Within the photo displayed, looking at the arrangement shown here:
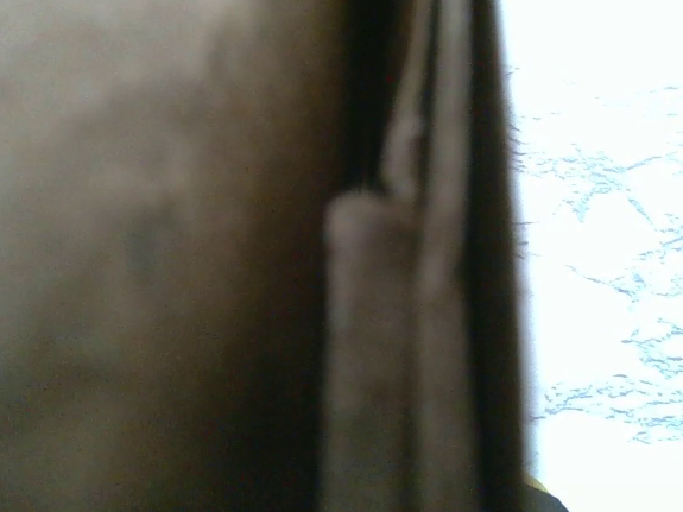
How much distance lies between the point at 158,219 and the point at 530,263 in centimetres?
14.8

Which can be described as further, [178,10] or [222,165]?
[178,10]

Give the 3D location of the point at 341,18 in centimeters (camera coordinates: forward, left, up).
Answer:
(21.9, 0.0, 11.2)

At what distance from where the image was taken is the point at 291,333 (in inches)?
6.82

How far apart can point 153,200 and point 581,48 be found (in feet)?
0.639

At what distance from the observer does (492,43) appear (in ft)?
0.700

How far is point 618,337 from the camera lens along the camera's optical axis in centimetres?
16.8

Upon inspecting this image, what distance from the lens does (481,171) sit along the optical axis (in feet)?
0.652

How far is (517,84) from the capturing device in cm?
19.8

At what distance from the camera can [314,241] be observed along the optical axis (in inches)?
7.41

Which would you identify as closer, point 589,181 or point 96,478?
point 96,478

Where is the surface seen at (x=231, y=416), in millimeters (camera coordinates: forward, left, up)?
(160, 38, -55)

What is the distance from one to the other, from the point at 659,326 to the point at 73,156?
0.245 m

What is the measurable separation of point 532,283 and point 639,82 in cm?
10.2

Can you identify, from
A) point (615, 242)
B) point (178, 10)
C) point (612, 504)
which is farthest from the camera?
point (178, 10)

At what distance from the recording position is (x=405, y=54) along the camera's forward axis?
211 mm

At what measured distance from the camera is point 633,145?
188 mm

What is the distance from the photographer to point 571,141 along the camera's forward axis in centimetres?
18.9

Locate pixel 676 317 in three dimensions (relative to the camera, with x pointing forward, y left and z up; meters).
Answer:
(0.169, -0.121, -0.022)

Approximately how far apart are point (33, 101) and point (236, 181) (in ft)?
0.348

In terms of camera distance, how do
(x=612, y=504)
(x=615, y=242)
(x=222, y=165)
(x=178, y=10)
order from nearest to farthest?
(x=612, y=504)
(x=615, y=242)
(x=222, y=165)
(x=178, y=10)

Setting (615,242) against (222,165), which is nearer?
(615,242)

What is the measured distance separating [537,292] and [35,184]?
0.691 ft
